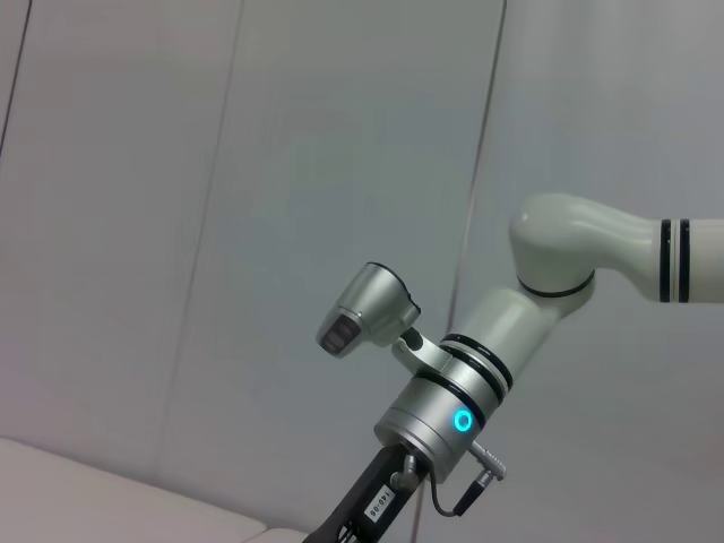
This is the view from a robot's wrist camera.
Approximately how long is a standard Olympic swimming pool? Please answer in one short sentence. A standard Olympic swimming pool is 50 metres long.
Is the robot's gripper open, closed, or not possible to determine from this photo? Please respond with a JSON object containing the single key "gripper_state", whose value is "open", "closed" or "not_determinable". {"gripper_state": "not_determinable"}
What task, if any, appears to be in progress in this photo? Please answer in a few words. No clear task is evident.
How far is point (548, 164) to the grey wall @ (169, 225) (centimetres)? Answer in JSON. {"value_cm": 50.0}
In this picture, how far from the camera is point (300, 329) (centimetres)? Answer in JSON. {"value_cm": 86.4}
Give the depth of point (481, 382) relative to the camera. [centimetres] Answer in JSON. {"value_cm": 50.2}
Of the two, point (608, 191) and the grey wall @ (169, 225), which one is farther back? Answer in JSON. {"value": "grey wall @ (169, 225)"}
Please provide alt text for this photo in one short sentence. A white and silver robotic arm with a glowing blue ring light extends in front of a pale panelled wall.
